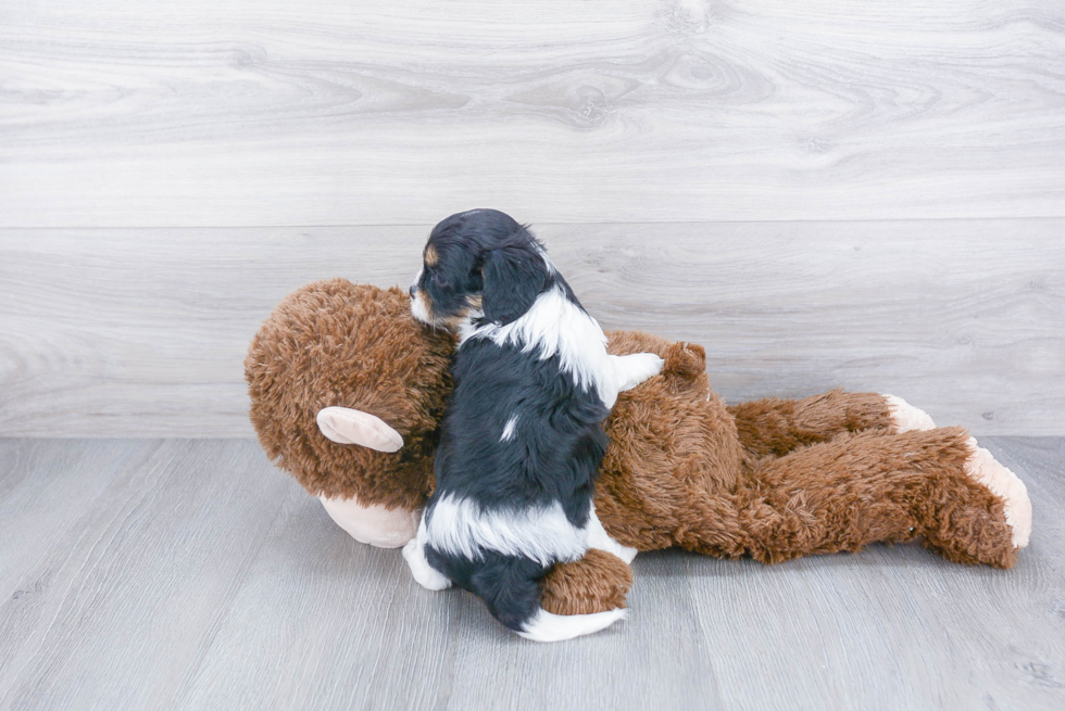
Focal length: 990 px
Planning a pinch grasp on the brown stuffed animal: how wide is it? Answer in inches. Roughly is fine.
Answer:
~8 in
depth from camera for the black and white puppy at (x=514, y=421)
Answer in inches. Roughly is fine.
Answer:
~25 in
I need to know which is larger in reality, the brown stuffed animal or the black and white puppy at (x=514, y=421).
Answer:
the brown stuffed animal
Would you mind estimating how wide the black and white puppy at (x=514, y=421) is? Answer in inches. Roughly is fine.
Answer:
~6 in
